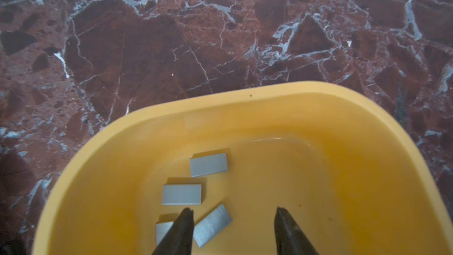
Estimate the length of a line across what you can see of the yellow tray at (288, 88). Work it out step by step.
True size ≈ 15.8 cm
Opposite edges: (59, 177), (432, 177)
Apparent size = 432 - 59 = 373 px
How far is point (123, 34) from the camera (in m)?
0.168
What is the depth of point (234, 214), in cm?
13.0
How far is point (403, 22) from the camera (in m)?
0.184
